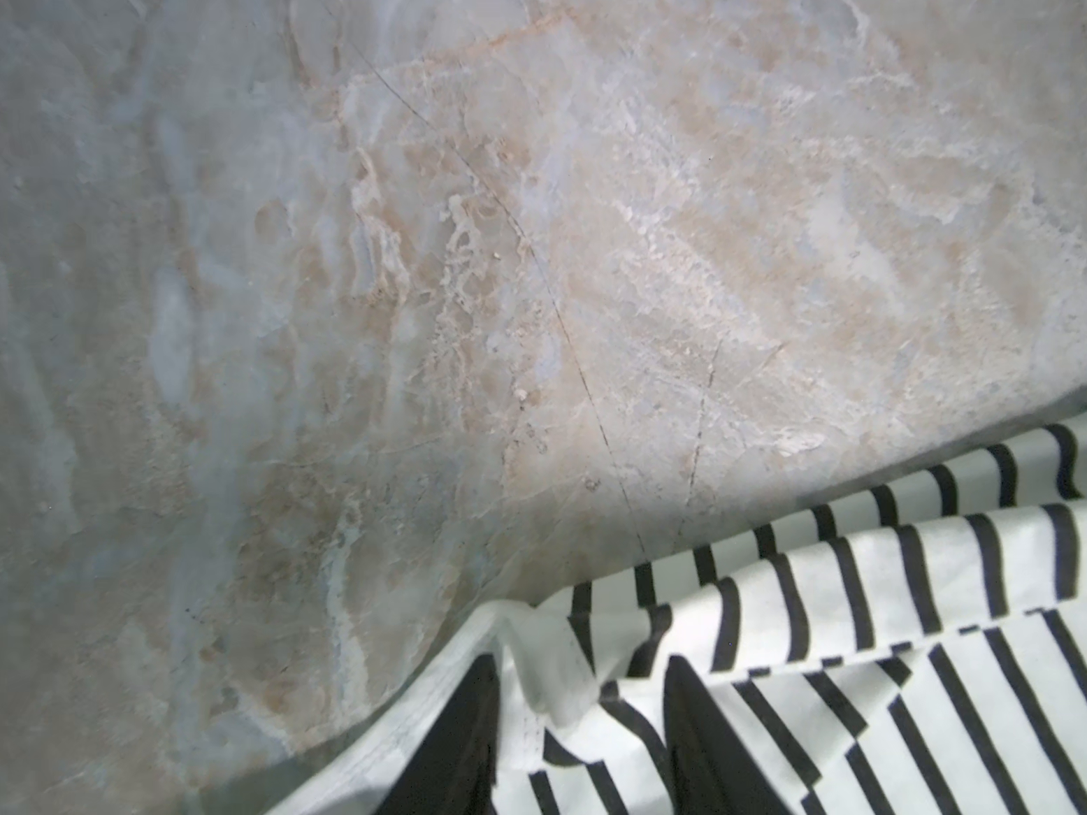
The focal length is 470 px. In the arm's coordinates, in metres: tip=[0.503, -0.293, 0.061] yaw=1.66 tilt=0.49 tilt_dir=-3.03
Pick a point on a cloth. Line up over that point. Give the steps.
Cloth: pixel (1057, 572)
Where the gripper would land: (577, 594)
Offset right in the picture ≈ 0.123 m
Offset up in the picture ≈ 0.011 m
Picture right, in the arm's axes = (cos(yaw), sin(yaw)) = (cos(1.66), sin(1.66)) = (-0.089, 0.996)
Picture up, in the arm's axes = (-sin(yaw), cos(yaw)) = (-0.996, -0.089)
Move = offset right × picture right + offset up × picture up = 0.123 × (-0.089, 0.996) + 0.011 × (-0.996, -0.089) = (-0.022, 0.122) m
Target = tip + move = (0.503, -0.293) + (-0.022, 0.122) = (0.481, -0.171) m
Length of the move = √((-0.022)² + 0.122²) = 0.124 m
Already lined up (within 0.02 m)? 0.124 ≥ 0.02, so no
